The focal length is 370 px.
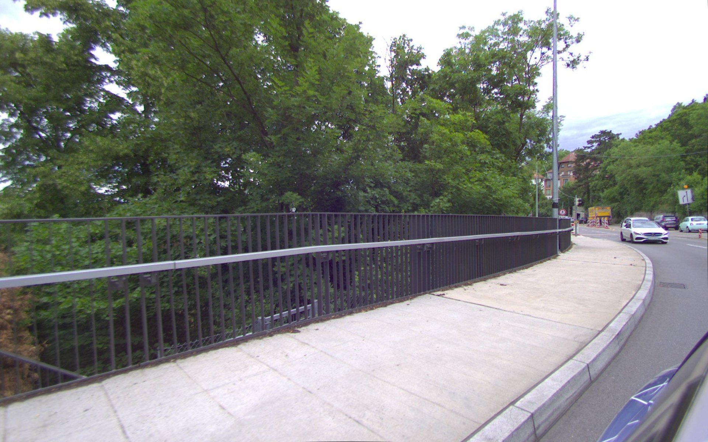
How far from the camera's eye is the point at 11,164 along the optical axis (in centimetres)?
1953

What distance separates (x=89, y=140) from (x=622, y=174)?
8133 cm

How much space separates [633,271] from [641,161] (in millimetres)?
63358

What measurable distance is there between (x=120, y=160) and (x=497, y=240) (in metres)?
13.4

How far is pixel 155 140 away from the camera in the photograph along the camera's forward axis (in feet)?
33.2

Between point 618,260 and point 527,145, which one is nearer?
point 618,260

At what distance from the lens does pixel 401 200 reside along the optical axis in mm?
11271

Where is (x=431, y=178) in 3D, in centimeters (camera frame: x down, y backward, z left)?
(-124, -1244, -280)

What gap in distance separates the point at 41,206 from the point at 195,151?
10.3m

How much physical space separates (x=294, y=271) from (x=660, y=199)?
65.5 m

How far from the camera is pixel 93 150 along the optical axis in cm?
1416

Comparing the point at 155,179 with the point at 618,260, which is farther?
the point at 618,260

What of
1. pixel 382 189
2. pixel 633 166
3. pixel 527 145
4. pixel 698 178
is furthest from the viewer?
pixel 633 166

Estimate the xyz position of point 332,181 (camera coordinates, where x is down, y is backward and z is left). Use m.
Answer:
(-0.76, -8.20, 0.38)

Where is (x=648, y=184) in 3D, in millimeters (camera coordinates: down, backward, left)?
(-4906, -57670, -47216)

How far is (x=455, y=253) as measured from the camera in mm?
6870

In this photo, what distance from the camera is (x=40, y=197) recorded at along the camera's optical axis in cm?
1254

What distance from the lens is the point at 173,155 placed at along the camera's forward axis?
8562 mm

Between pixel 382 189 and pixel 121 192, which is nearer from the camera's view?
pixel 382 189

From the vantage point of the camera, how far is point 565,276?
8.15m

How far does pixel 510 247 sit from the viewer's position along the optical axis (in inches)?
347

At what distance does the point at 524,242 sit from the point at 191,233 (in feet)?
26.6

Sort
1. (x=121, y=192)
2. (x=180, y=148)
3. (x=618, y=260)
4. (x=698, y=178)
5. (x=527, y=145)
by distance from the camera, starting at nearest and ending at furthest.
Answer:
(x=180, y=148) → (x=618, y=260) → (x=121, y=192) → (x=527, y=145) → (x=698, y=178)
